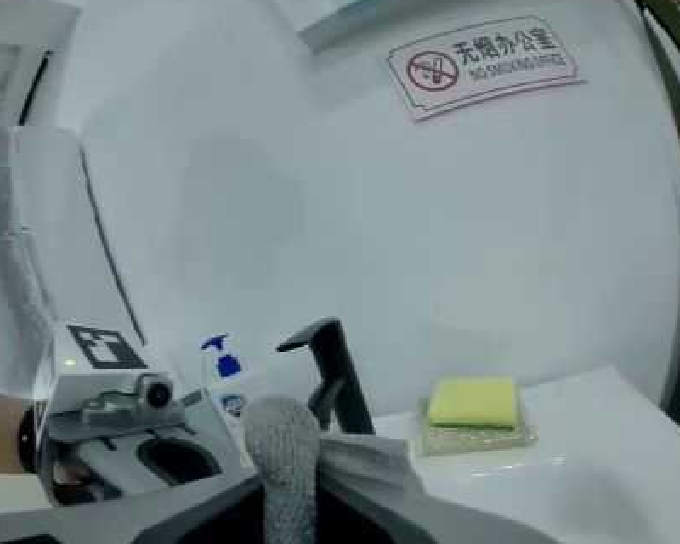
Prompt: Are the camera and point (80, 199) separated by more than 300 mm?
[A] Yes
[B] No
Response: A

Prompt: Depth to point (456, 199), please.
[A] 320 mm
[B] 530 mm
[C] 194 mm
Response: A

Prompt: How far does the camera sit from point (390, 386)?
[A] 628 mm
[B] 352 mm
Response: B

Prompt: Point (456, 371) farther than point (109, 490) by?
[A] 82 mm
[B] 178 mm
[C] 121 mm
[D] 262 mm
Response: D

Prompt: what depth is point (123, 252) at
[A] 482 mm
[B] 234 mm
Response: A

